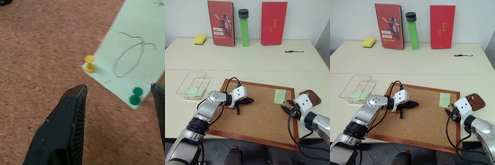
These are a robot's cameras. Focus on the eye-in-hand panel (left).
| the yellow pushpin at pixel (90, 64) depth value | 13cm |
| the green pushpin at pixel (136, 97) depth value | 12cm |
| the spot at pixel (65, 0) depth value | 18cm |
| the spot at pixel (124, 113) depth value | 12cm |
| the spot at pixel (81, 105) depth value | 9cm |
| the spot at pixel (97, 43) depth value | 15cm |
